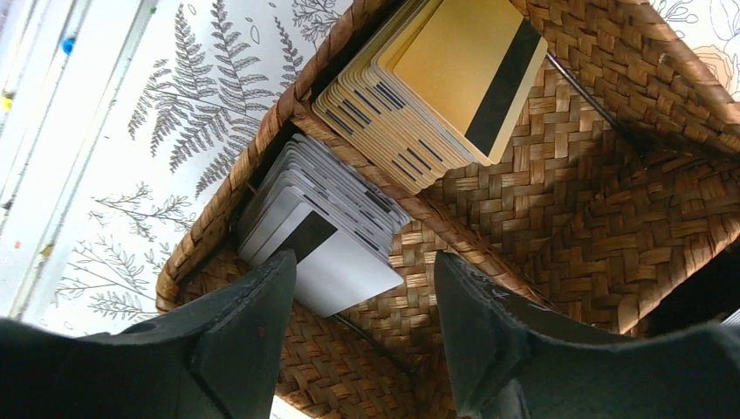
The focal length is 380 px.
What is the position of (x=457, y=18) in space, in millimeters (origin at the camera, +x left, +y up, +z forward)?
(-36, 82, 157)

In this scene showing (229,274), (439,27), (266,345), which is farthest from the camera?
(229,274)

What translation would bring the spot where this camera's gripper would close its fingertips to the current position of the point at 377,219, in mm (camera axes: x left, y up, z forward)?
(-4, 16, 6)

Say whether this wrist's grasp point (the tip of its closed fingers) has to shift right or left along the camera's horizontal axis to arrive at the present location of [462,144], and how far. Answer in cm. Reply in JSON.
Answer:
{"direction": "right", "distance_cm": 3.6}

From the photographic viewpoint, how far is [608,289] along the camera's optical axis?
0.528ft

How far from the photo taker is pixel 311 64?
0.12 metres

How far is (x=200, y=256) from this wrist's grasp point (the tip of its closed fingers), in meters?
0.07

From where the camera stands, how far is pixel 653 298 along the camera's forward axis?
0.465 ft

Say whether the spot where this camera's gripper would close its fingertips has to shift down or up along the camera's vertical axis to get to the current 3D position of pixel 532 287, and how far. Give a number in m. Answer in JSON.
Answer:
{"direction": "down", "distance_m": 0.019}

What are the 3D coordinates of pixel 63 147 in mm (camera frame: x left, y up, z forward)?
(180, 39, 217)

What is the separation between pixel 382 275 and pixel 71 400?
13.1cm

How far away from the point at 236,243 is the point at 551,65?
184 millimetres

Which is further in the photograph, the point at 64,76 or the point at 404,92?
the point at 64,76

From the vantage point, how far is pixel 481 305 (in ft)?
0.30

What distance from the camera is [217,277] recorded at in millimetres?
170

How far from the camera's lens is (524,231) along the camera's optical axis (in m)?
0.21

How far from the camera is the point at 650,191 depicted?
0.18 meters

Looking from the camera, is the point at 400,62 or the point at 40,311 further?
the point at 40,311

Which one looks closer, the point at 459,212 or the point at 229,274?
the point at 229,274

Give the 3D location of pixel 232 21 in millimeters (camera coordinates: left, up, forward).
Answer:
(69, 95, 184)

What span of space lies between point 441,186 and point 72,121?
0.700 feet

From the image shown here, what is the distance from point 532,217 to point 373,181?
0.412 feet

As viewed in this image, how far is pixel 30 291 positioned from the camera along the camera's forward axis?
0.776 ft

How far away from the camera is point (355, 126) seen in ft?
0.46

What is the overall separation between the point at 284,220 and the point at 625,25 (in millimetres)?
148

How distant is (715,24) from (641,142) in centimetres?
6.5

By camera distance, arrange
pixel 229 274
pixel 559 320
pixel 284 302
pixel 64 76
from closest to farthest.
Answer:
pixel 559 320
pixel 284 302
pixel 229 274
pixel 64 76
